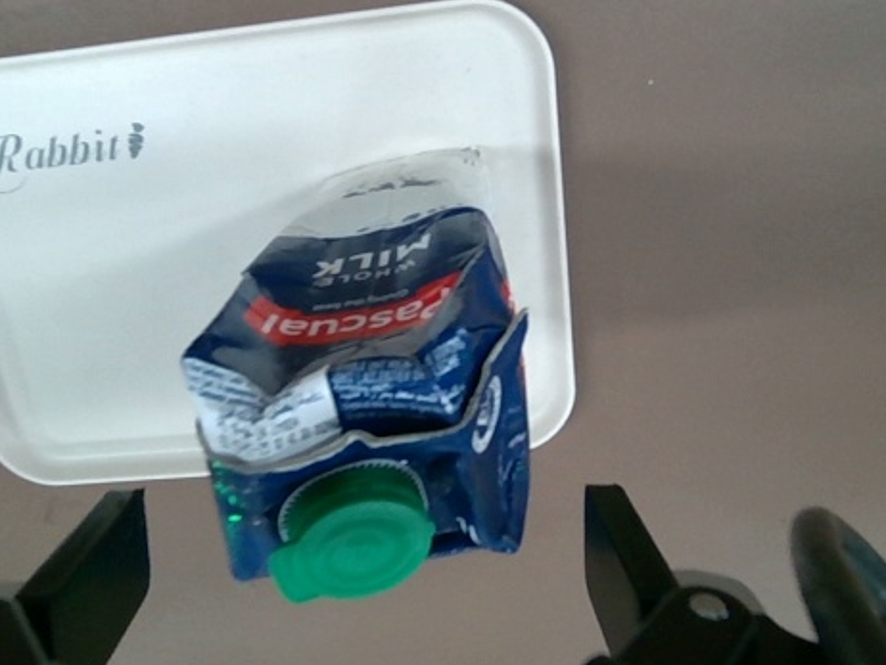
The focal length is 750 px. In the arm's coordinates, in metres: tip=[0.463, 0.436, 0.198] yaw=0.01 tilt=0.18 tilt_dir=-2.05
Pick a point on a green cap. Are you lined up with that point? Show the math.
Green cap: pixel (357, 527)
Where the gripper would land: (366, 499)
Gap right in the image ≈ 0.001 m
Gap up in the image ≈ 0.003 m
Image right, in the arm's axes = (cos(yaw), sin(yaw)) = (cos(0.01), sin(0.01)) = (1.000, 0.010)
Image up, in the arm's axes = (-sin(yaw), cos(yaw)) = (-0.010, 1.000)
Move = gap right × image right + gap up × image up = 0.001 × (1.000, 0.010) + 0.003 × (-0.010, 1.000) = (0.001, 0.003) m
New position = tip + move = (0.463, 0.436) + (0.001, 0.003) = (0.464, 0.439) m
Length of the move = √(0.001² + 0.003²) = 0.003 m
Lined up (within 0.02 m)? 0.003 < 0.02, so yes
